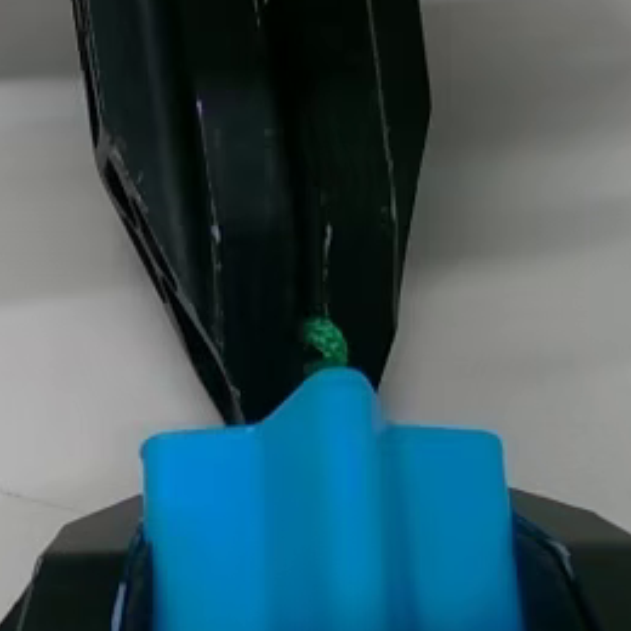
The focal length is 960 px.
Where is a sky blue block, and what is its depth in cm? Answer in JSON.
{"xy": [331, 544], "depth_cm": 7.1}
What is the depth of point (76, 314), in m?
0.111
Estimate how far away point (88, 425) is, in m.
0.106
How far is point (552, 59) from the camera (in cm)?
12.6
